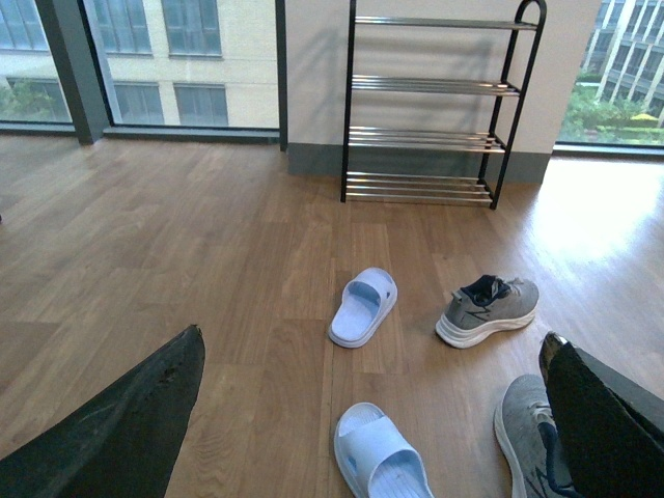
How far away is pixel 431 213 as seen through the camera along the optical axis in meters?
1.290

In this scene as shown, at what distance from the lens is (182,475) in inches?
22.97

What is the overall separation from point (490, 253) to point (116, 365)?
90.4 cm

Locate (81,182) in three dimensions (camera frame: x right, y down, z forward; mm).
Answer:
(-908, -265, 1492)

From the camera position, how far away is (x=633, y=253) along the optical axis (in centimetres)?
110.1

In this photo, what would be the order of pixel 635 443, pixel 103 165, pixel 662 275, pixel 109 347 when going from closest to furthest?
pixel 635 443, pixel 109 347, pixel 662 275, pixel 103 165

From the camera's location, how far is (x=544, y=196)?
1394mm

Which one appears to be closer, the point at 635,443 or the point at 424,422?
the point at 635,443

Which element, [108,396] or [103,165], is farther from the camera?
[103,165]

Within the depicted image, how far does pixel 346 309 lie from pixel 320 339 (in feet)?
0.282

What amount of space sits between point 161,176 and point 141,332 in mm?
887

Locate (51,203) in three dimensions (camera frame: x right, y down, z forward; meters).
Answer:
(-0.910, -0.166, 1.333)

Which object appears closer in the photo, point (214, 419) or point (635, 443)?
point (635, 443)

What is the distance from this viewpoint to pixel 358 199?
136.7 cm

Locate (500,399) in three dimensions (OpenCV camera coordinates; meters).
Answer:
(0.286, 0.245, 0.696)

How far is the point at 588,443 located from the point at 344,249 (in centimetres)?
101.9

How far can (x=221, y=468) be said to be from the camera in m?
0.592

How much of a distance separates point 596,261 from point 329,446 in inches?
33.99

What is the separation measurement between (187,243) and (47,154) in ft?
3.706

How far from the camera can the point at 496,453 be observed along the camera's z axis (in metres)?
0.620

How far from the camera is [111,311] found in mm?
866

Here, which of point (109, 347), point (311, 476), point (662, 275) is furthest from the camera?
point (662, 275)

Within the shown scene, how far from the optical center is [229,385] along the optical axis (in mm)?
712
